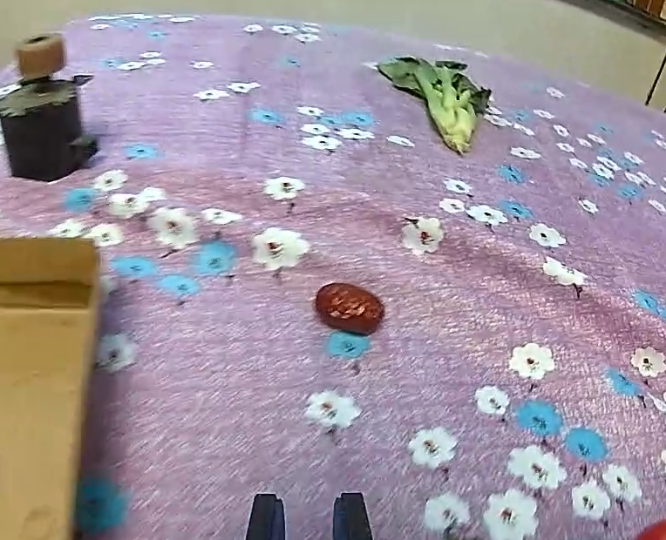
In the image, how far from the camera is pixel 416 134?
16.84 inches

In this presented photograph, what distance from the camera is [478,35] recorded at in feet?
4.047

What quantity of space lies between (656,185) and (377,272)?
37.9cm

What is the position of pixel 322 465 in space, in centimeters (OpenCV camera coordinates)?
(-0.4, 7.4, 19.4)

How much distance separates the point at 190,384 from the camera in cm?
21.4

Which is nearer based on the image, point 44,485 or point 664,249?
point 44,485

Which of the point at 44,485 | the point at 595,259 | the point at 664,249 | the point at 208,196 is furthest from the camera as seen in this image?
the point at 664,249

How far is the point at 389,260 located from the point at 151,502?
15.9cm

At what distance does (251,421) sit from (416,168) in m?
0.238

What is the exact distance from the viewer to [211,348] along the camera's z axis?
0.230 meters

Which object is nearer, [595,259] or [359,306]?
[359,306]

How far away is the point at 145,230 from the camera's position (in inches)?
10.94

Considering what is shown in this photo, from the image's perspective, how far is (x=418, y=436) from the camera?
8.28 inches

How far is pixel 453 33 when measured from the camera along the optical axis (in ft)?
4.048

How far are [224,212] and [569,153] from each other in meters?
0.348

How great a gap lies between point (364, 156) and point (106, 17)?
452 millimetres

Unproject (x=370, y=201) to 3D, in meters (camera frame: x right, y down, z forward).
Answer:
(0.021, -0.039, 0.300)

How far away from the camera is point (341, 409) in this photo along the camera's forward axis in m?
0.215

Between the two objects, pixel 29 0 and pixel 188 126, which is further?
pixel 29 0

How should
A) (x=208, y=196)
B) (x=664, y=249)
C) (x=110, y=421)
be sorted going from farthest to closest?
(x=664, y=249) → (x=208, y=196) → (x=110, y=421)

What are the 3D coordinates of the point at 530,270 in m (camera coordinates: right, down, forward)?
(0.107, -0.003, 0.280)

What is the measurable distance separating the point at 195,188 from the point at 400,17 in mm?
1101

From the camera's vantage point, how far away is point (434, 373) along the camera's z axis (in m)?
0.238
